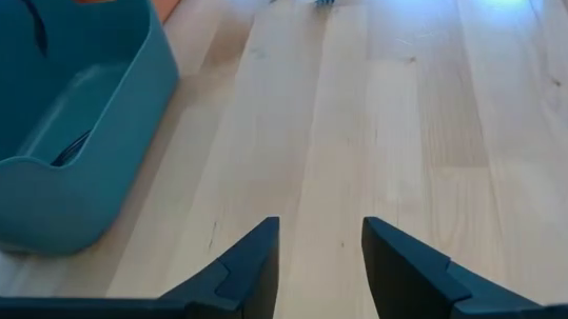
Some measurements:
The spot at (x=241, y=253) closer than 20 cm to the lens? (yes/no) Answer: yes
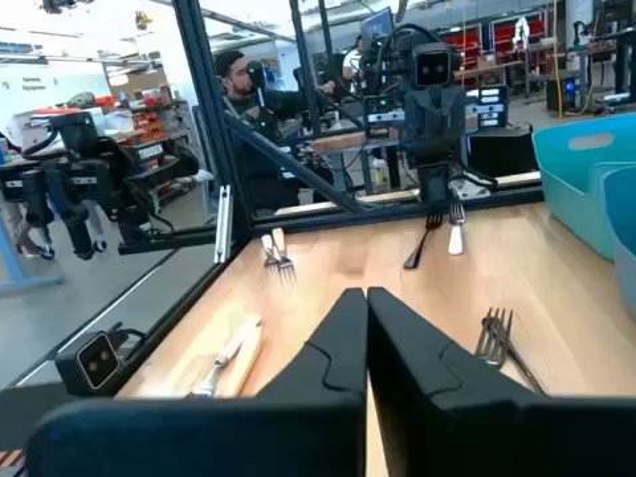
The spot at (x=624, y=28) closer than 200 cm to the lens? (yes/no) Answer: no
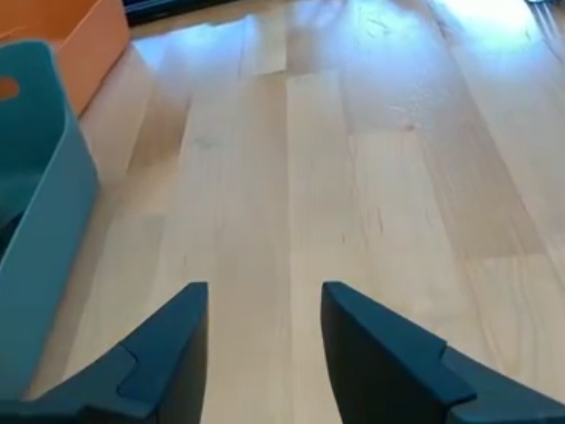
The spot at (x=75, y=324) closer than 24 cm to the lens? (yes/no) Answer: no
